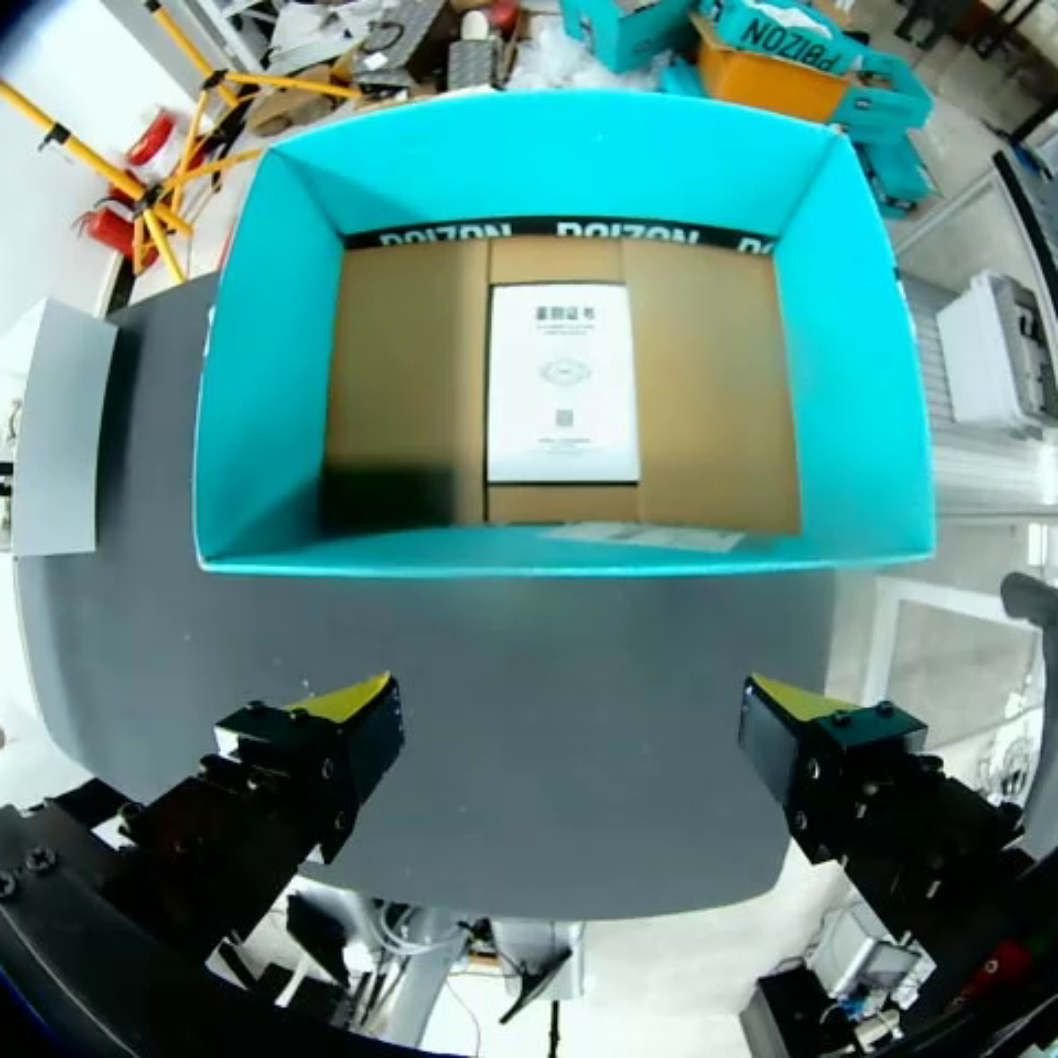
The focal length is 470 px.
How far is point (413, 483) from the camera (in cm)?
34.5
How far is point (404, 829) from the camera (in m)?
0.351
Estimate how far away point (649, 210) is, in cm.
30.6
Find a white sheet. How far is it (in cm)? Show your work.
Location: (563, 386)
Edge pixels: (490, 385), (634, 382)
Apparent size = √((634 − 490)² + (385 − 382)²) = 144 px
Real size ≈ 11.1 cm
Distance = focal length × real size / apparent size = 470 × 11.1 / 144 = 36.2 cm
